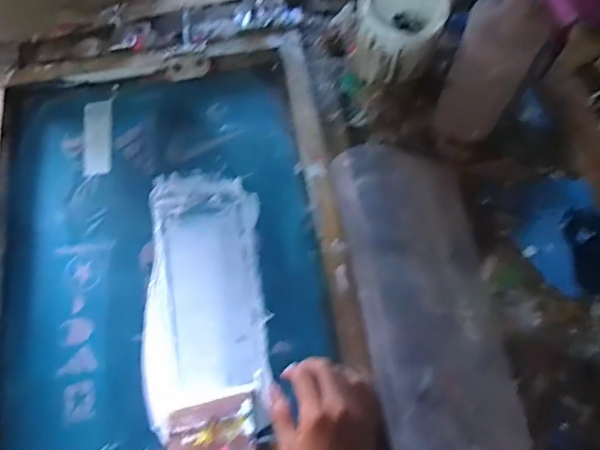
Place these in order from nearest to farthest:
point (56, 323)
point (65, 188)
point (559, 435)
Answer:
point (559, 435) < point (56, 323) < point (65, 188)

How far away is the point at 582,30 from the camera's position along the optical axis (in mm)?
671

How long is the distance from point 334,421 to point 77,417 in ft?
0.968

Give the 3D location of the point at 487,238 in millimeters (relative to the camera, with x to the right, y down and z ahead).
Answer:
(234, 13, 647)

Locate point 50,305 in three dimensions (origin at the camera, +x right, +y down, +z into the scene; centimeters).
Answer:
(-30.4, 9.4, 62.8)

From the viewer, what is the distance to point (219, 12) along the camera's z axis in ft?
2.529

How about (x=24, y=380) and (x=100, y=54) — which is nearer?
(x=24, y=380)

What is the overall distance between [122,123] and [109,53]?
11.0cm

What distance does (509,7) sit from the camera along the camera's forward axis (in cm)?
49.3

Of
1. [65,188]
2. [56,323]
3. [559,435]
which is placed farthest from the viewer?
[65,188]

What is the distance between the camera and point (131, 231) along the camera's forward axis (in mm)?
665

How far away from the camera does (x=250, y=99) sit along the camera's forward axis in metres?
0.723

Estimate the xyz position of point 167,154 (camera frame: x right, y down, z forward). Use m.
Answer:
(-0.184, -0.100, 0.690)

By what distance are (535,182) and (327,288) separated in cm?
29.9

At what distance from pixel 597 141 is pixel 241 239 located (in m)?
0.465

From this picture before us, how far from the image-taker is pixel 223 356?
614 millimetres

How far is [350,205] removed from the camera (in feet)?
1.959

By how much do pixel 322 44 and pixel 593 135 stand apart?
394mm

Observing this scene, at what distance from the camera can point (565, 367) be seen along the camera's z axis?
23.20 inches

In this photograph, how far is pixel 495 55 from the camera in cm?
53.0

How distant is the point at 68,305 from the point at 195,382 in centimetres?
18.3

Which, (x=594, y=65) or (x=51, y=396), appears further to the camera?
(x=594, y=65)
